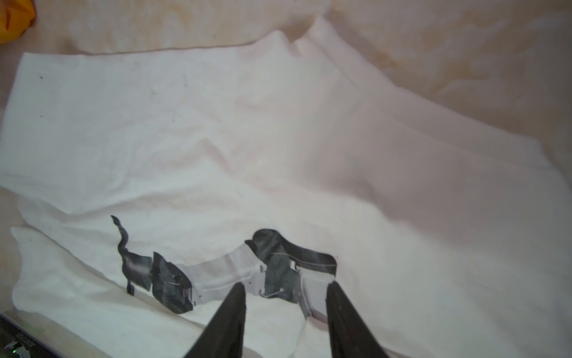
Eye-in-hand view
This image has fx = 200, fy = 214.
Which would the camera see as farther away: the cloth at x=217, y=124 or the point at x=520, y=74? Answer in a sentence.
I'd go with the cloth at x=217, y=124.
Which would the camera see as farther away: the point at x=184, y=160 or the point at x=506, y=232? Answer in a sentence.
I'd go with the point at x=184, y=160.
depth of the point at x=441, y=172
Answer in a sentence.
I'd say 5.1 inches.
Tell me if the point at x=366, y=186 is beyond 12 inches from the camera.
No.
